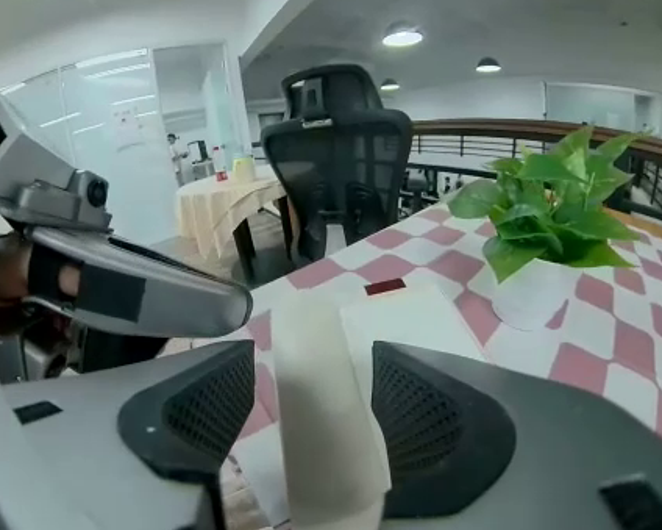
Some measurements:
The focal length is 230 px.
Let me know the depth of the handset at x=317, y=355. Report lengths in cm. Approximately 15.2 cm.
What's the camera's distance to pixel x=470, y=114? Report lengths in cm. Approximately 425.0 cm.
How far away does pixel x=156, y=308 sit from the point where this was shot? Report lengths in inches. Approximately 3.2 in.
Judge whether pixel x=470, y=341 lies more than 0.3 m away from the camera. No.
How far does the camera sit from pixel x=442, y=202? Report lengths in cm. Approximately 61.4 cm.
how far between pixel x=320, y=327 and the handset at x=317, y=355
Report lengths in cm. Approximately 2.4 cm.
